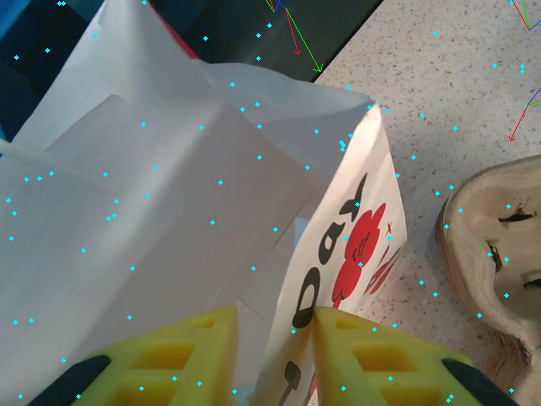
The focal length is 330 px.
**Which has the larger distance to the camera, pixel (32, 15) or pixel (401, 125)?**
pixel (401, 125)

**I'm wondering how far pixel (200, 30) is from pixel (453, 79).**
about 24.5 cm

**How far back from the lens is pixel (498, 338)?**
about 22.4 cm

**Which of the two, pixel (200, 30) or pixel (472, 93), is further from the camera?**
pixel (472, 93)

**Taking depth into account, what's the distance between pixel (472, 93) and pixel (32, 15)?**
about 35.1 cm

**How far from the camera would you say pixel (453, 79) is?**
about 32.2 cm

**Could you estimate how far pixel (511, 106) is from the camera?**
about 29.7 cm

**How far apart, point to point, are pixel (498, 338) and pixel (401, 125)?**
about 20.3 cm

